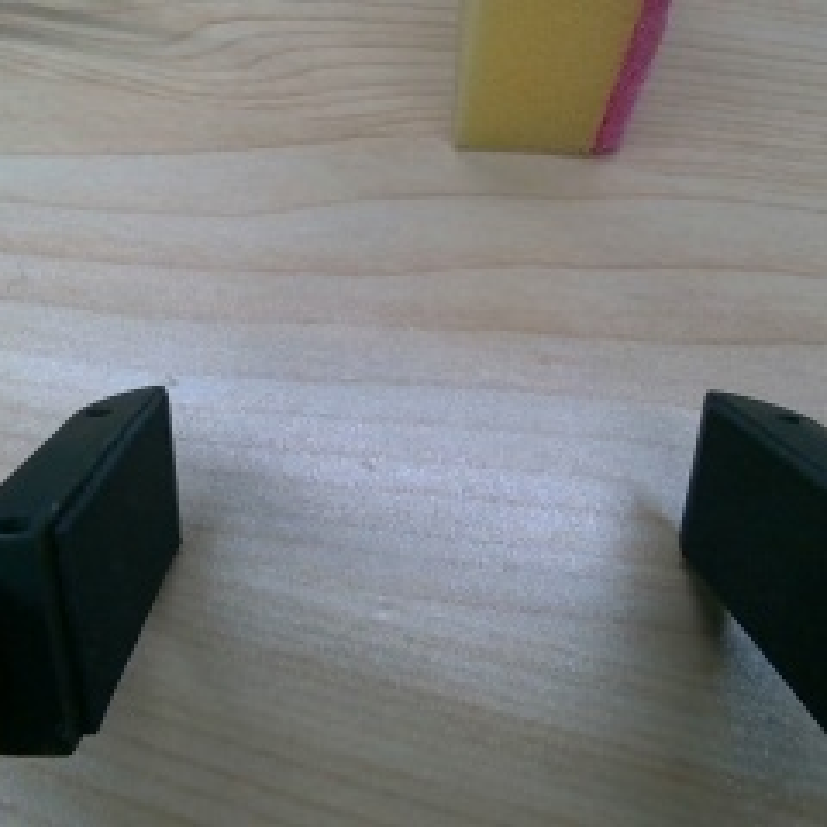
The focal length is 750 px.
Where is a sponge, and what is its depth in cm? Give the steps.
Position in the image: (546, 70)
Endpoints: (460, 77), (642, 77)
Size in the image = 642 - 460 = 182 px
Physical size ≈ 3.0 cm
Depth = focal length · physical size / size in the image = 750 · 3.0 / 182 = 12.4 cm
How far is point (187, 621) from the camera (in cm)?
10.0
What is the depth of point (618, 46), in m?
0.118
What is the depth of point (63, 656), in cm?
6.5
